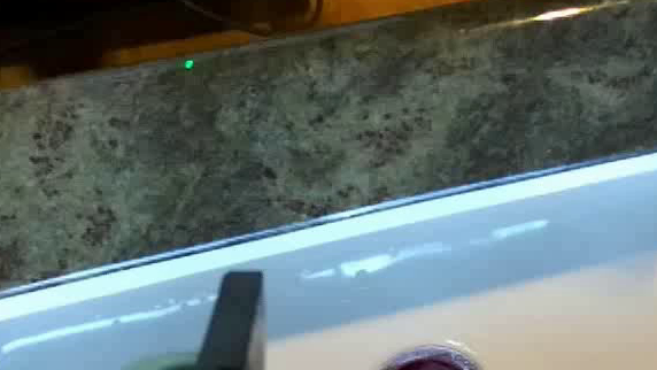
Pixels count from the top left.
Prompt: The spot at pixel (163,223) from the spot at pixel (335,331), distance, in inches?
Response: 11.1 in.

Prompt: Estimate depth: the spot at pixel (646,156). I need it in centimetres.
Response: 43.4 cm.

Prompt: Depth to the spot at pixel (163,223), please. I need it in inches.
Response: 15.5 in.

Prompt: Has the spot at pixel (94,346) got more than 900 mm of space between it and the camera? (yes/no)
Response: No.

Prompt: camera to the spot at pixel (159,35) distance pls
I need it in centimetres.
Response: 123.6 cm.

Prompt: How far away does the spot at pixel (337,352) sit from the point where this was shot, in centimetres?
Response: 64.7 cm.

